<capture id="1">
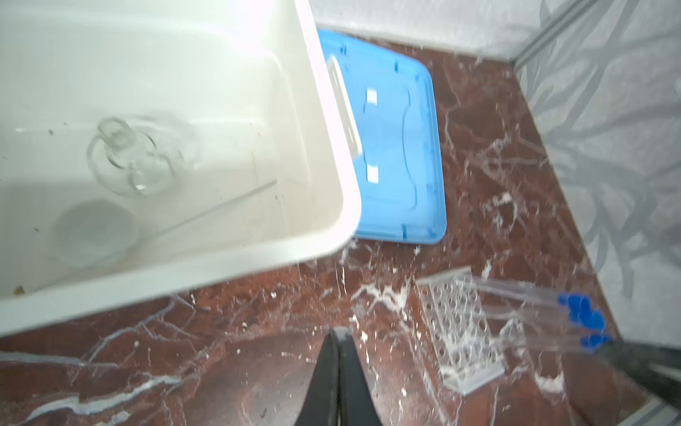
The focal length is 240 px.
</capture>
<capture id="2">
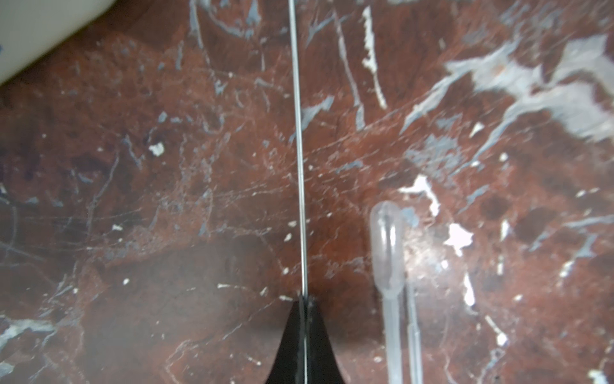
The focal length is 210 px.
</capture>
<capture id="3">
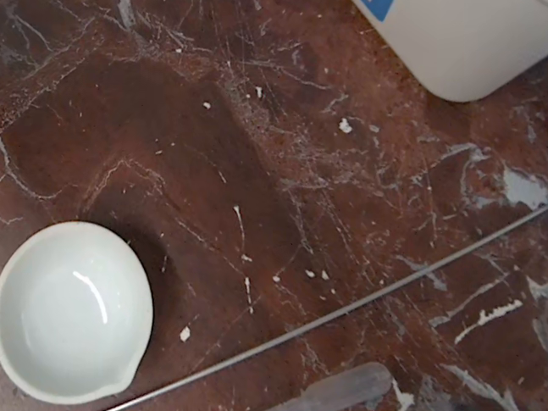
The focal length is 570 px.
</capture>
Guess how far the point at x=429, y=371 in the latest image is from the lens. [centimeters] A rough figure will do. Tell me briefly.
That's 26 centimeters.
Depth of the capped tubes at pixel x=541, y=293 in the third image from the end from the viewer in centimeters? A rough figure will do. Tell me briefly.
Depth: 42 centimeters.
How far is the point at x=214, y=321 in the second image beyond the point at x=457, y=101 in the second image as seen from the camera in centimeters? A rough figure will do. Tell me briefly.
3 centimeters farther.
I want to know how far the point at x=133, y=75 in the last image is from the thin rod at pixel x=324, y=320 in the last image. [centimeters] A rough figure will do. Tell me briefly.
They're about 14 centimeters apart.
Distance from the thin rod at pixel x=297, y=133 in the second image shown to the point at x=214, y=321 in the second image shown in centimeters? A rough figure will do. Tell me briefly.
Somewhere around 9 centimeters.
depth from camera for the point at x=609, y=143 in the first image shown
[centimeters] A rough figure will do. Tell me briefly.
That's 50 centimeters.
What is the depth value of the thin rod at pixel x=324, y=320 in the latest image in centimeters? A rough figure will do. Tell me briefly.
Maybe 26 centimeters.
